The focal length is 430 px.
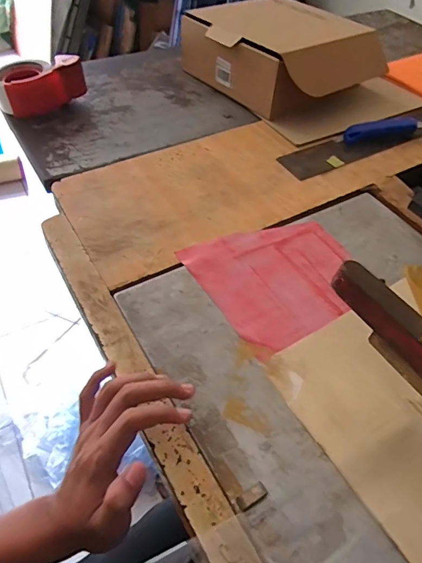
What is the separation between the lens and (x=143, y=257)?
0.519 metres

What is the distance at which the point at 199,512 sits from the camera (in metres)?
0.364

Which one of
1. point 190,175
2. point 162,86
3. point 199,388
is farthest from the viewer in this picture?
point 162,86

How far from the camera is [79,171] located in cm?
62.2

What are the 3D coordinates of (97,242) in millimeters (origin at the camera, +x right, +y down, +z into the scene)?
(-142, -49, 536)

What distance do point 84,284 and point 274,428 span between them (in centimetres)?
25.6

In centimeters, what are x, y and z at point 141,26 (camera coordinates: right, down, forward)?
(-38.8, -142.5, 230.5)

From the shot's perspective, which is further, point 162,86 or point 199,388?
point 162,86

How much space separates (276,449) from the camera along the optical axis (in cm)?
39.6

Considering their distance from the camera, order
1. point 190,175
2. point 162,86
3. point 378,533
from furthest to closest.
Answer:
1. point 162,86
2. point 190,175
3. point 378,533

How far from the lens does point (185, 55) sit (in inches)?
32.40

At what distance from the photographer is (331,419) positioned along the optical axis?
0.418m

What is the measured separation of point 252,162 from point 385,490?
46.4 cm

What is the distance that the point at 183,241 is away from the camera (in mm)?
548

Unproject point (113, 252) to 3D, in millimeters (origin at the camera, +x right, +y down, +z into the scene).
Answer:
(-120, -36, 526)

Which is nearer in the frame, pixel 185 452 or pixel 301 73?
pixel 185 452

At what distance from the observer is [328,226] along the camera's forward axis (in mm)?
585

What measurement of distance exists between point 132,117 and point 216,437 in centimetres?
56.4

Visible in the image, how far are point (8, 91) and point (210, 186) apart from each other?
35.7 centimetres

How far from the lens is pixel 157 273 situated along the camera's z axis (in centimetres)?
50.8

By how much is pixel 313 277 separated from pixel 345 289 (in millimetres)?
103

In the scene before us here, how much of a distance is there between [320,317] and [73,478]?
0.955ft

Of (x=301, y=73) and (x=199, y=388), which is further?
(x=301, y=73)
